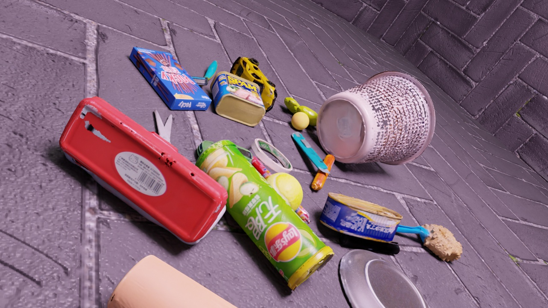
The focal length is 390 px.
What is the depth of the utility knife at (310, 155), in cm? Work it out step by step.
Edges: (293, 132), (327, 173)
True span across the view ≈ 10.8 cm
Apparent span = √((327 - 293)² + (173 - 132)²) = 53 px
Depth = focal length × true span / apparent span = 390 × 10.8 / 53 = 79.5 cm
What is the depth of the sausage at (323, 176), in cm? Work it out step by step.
Edges: (332, 155), (314, 190)
True span across the view ≈ 7.9 cm
Apparent span = √((332 - 314)² + (190 - 155)²) = 39 px
Depth = focal length × true span / apparent span = 390 × 7.9 / 39 = 79.0 cm
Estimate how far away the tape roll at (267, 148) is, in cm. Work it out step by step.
Edges: (254, 140), (290, 172)
True span across the view ≈ 8.6 cm
Apparent span = √((290 - 254)² + (172 - 140)²) = 48 px
Depth = focal length × true span / apparent span = 390 × 8.6 / 48 = 69.9 cm
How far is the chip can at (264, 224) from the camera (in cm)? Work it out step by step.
Edges: (206, 141), (314, 272)
True span across the view ≈ 22.9 cm
Apparent span = √((314 - 206)² + (272 - 141)²) = 170 px
Depth = focal length × true span / apparent span = 390 × 22.9 / 170 = 52.5 cm
